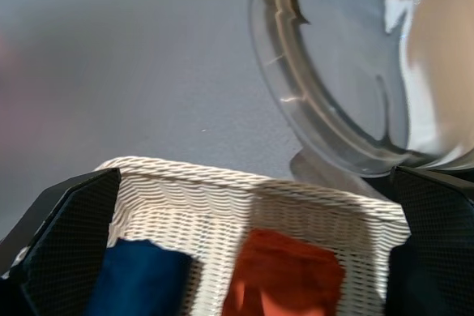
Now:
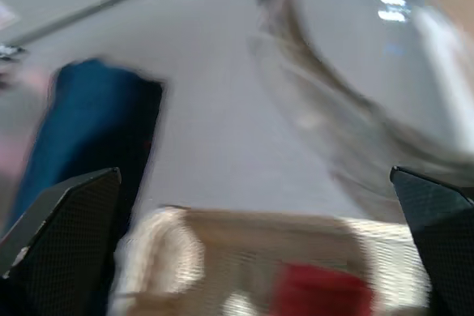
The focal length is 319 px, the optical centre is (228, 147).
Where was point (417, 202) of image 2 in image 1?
on the gripper
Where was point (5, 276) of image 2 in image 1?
on the gripper
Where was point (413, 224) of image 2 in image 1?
on the gripper
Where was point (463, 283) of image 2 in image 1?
on the gripper
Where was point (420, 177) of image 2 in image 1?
on the gripper
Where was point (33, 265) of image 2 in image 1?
on the gripper
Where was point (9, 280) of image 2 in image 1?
on the gripper
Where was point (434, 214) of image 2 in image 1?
on the gripper
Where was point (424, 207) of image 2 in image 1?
on the gripper
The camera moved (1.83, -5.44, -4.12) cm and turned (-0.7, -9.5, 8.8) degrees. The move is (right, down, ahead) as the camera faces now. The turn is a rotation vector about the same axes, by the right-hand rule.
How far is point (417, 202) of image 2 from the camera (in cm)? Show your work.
Match in image 1: it moves with the camera, so can't triangulate
Estimated depth ≈ 9.1 cm
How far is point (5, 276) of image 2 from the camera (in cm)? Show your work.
Match in image 1: it moves with the camera, so can't triangulate
Estimated depth ≈ 5.8 cm
